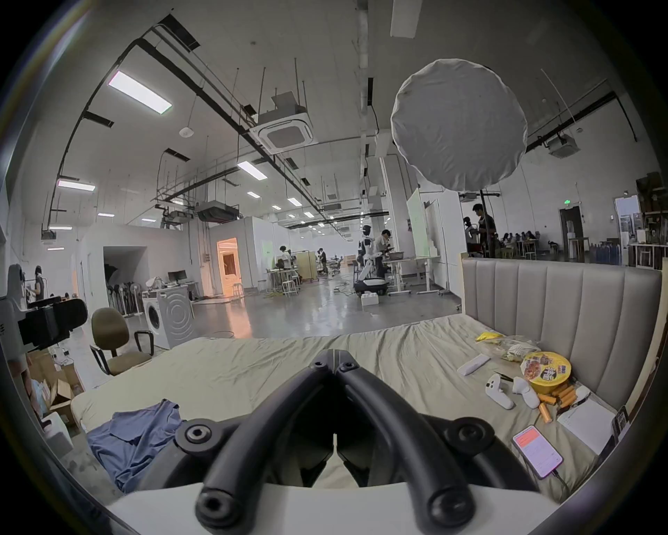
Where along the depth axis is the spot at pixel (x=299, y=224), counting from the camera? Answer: The distance between the lens and the spot at pixel (x=299, y=224) is 25.2 feet.
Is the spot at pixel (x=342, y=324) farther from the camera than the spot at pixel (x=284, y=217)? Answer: no
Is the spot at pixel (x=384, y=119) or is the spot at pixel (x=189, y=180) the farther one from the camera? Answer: Comparing the spot at pixel (x=189, y=180) and the spot at pixel (x=384, y=119), the more distant object is the spot at pixel (x=189, y=180).
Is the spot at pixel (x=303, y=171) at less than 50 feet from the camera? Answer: yes
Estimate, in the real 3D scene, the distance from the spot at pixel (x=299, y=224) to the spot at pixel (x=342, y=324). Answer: Straight-line distance, the spot at pixel (x=299, y=224) to the spot at pixel (x=342, y=324): 18.7 feet.
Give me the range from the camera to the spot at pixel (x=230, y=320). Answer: Looking through the camera, the spot at pixel (x=230, y=320) is about 12.1 feet away.
